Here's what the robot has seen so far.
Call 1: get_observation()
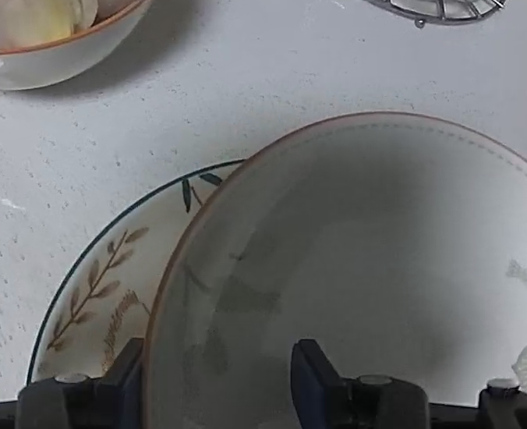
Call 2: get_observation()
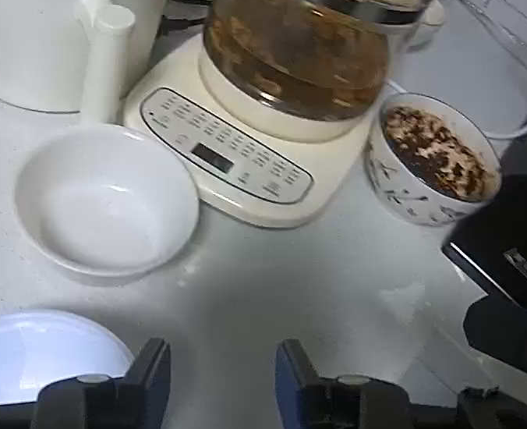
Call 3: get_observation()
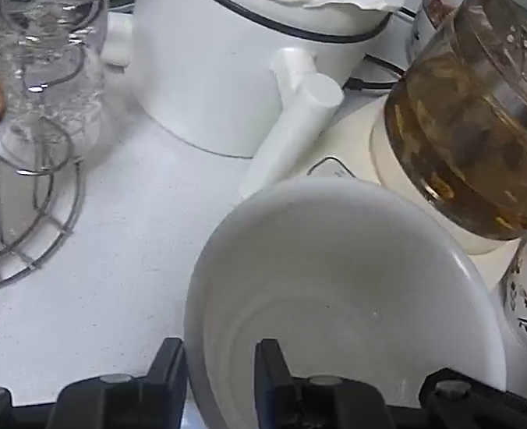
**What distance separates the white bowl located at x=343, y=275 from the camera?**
Maybe 8.4 inches.

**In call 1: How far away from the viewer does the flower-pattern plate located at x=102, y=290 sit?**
I'd say 7.6 inches.

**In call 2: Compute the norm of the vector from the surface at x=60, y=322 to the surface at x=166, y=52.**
I get 11.3 inches.

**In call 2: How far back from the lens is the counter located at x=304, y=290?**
The counter located at x=304, y=290 sits about 16.5 inches away.

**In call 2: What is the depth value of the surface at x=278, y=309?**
Approximately 15.8 inches.

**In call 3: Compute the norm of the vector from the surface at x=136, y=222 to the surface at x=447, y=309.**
Straight line: 9.1 inches.

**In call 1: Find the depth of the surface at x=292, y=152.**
Maybe 6.9 inches.

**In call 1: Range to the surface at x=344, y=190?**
7.5 inches from the camera.

